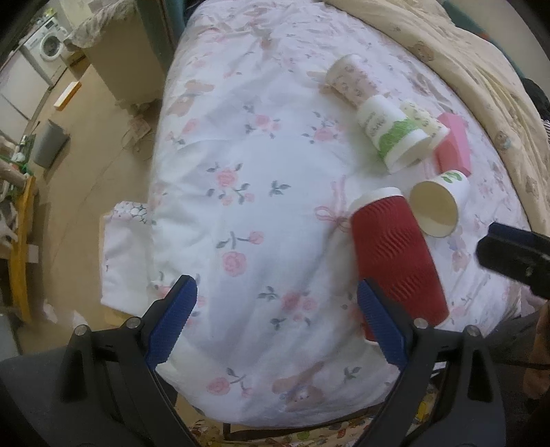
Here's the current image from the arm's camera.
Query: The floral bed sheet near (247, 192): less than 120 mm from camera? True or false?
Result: false
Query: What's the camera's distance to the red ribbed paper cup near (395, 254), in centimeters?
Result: Roughly 14.9 cm.
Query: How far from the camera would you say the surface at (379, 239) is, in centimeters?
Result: Its depth is about 15.9 cm.
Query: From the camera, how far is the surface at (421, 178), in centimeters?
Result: Roughly 24.0 cm from the viewpoint.
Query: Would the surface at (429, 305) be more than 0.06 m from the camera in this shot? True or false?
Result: true
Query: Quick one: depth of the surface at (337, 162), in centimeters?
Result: Close to 22.9 cm.
